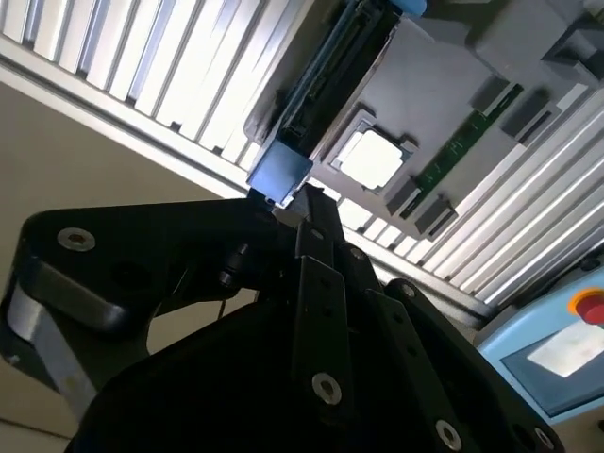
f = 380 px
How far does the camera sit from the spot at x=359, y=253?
0.130 m.
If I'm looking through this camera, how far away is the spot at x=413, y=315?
0.110 m.
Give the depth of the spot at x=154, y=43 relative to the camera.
0.288 m.
